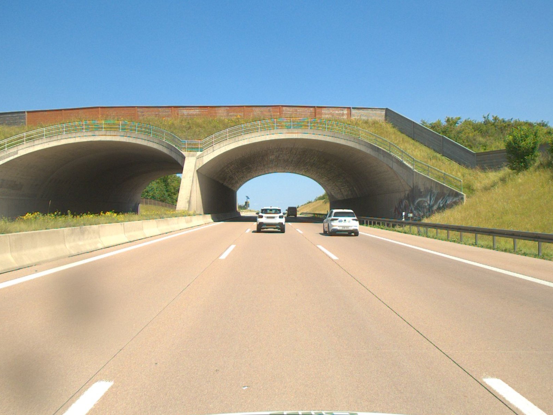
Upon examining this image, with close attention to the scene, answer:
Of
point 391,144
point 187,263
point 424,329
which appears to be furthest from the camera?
point 391,144

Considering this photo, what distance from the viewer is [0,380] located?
197 inches

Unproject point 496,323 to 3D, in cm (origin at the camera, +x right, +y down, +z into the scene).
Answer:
(301, 151, 761)

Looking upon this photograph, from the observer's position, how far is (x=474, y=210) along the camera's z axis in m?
37.1

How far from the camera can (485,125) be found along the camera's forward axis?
6196 centimetres

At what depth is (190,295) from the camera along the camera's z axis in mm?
9872

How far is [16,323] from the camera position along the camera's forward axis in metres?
7.43

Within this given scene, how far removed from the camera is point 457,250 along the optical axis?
21.2 meters

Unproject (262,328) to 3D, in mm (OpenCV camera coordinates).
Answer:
(-181, 1480, 7198)

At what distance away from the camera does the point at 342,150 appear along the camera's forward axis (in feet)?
204

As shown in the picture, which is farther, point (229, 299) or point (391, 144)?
point (391, 144)

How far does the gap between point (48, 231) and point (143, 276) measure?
501 centimetres

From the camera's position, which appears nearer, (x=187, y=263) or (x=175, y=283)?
(x=175, y=283)

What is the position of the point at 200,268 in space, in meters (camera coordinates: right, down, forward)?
(-1.94, 1.47, 14.24)

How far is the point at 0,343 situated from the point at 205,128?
55070 mm

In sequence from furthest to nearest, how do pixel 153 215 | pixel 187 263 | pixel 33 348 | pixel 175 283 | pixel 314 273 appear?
pixel 153 215
pixel 187 263
pixel 314 273
pixel 175 283
pixel 33 348

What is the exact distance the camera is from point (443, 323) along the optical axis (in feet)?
24.9

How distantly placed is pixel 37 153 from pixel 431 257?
49693mm

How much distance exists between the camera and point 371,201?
2824 inches

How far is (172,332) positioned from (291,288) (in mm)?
4138

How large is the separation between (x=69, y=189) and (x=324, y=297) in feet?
239

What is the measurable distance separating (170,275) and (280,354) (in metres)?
7.19

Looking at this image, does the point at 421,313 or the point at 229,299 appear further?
the point at 229,299
